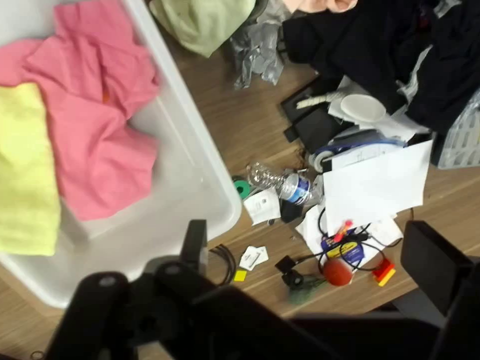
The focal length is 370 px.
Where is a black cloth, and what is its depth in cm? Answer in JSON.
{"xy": [385, 54], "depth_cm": 66.6}
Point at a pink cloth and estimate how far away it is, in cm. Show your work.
Location: (90, 135)
Opposite edges: (38, 39), (135, 201)
Size in the image = sqrt((135 - 38)^2 + (201 - 39)^2) = 189 px
True size: about 21.0 cm
Distance from the camera = focal length * true size / size in the image = 370 * 21.0 / 189 = 41.1 cm
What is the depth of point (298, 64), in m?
0.772
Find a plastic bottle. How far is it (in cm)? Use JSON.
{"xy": [295, 188], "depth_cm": 83.9}
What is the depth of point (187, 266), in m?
0.118
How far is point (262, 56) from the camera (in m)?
0.733
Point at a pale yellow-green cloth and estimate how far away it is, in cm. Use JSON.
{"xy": [205, 22], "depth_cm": 62.4}
